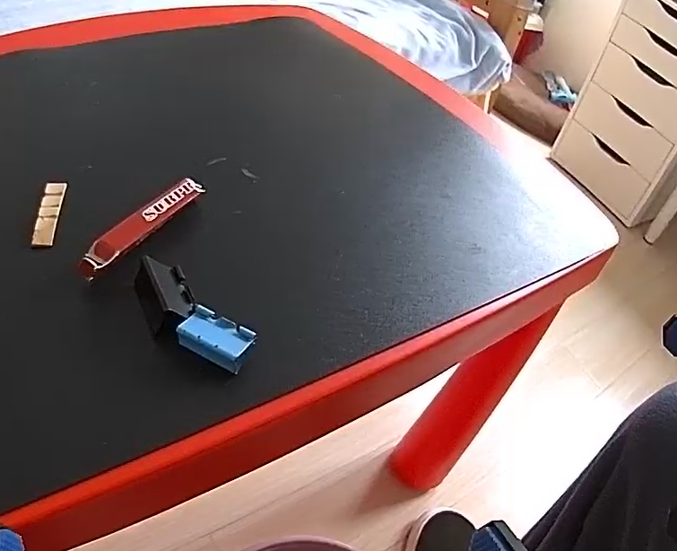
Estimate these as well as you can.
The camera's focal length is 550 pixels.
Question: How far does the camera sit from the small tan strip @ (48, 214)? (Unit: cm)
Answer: 29.0 cm

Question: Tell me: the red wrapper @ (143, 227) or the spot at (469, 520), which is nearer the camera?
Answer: The red wrapper @ (143, 227)

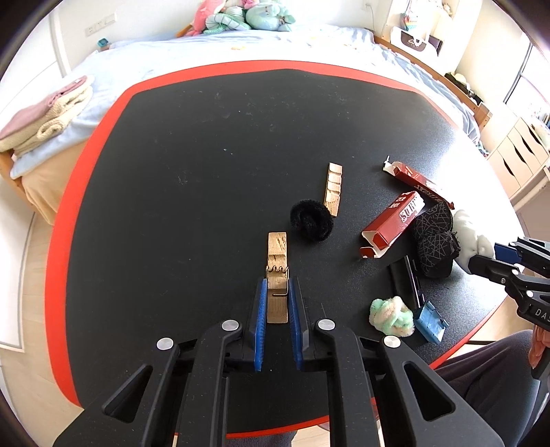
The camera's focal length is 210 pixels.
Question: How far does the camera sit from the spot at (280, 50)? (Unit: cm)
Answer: 53.8 cm

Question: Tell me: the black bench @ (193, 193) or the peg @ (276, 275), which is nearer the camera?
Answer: The peg

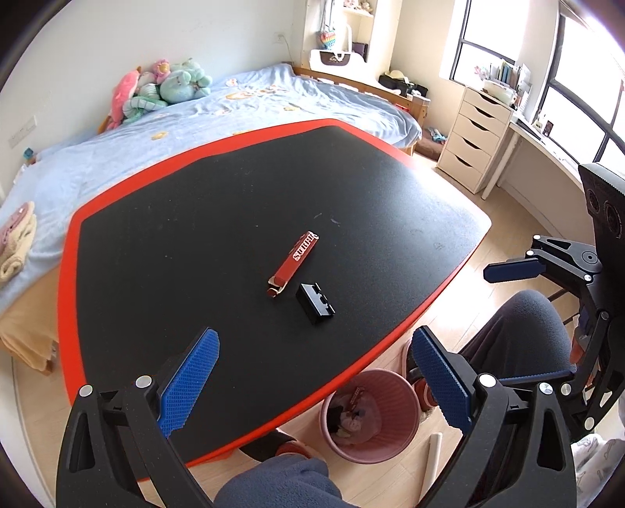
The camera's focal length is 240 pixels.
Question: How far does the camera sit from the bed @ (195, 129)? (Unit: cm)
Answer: 65.9 cm

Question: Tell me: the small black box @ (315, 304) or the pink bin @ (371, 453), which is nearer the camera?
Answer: The small black box

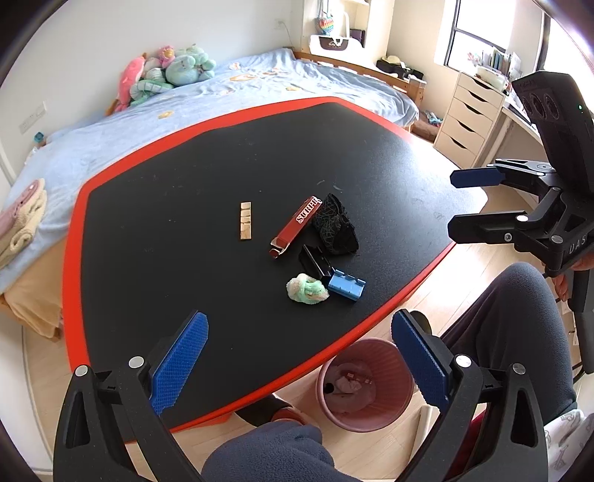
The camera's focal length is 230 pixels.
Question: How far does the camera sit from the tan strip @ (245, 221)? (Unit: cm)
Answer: 26.1 cm

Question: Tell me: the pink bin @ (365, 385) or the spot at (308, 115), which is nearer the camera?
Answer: The spot at (308, 115)

